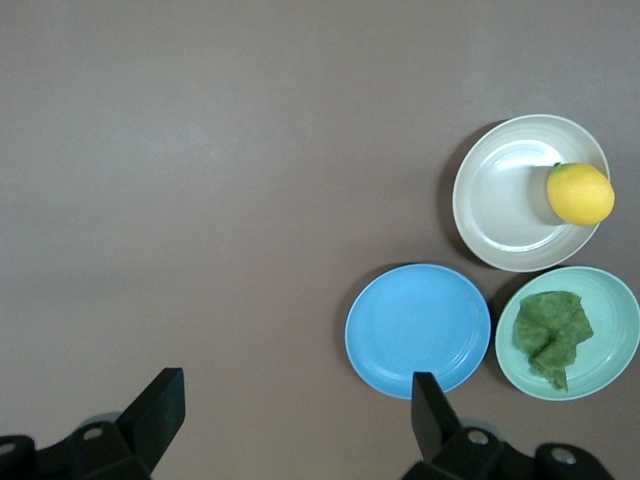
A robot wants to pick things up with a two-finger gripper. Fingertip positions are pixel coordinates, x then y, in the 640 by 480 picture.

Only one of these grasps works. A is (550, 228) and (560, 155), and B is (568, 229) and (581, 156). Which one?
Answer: B

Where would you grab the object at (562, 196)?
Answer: [[566, 229], [584, 156]]

